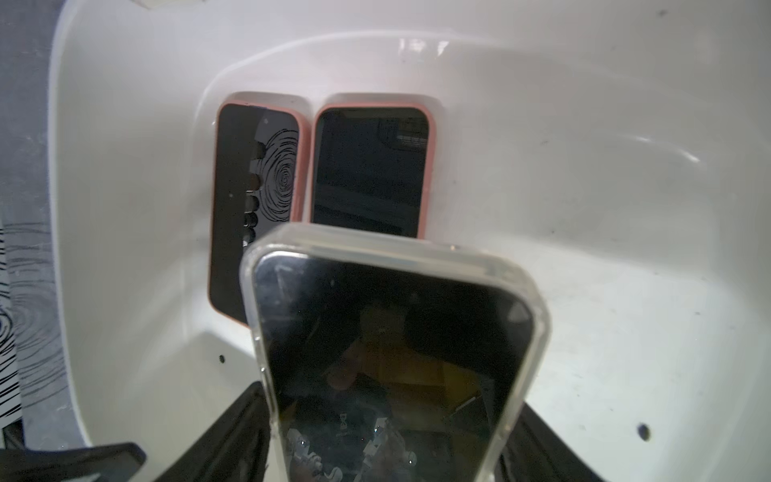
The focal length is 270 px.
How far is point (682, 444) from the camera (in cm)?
12.5
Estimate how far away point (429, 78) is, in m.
0.140
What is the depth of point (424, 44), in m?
0.136
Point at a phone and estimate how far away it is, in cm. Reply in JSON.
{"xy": [373, 143], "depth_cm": 15.4}
